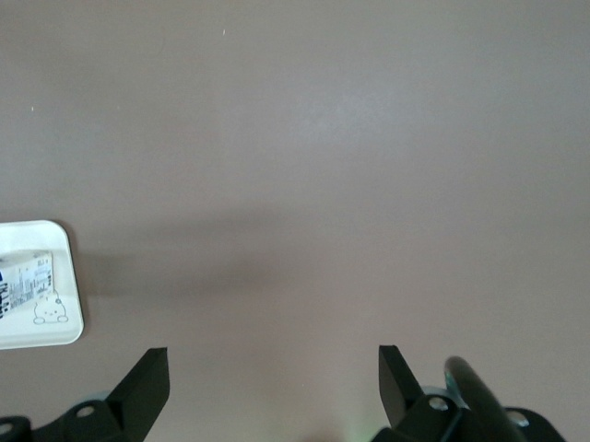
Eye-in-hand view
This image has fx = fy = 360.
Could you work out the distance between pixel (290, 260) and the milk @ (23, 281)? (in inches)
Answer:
18.0 in.
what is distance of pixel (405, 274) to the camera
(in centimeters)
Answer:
61.9 cm.
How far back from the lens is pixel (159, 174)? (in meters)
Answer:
0.582 m.
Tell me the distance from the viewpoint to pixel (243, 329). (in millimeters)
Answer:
633 mm.
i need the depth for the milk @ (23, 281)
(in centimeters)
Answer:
60.2 cm.
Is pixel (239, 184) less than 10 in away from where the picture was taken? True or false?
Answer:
False.
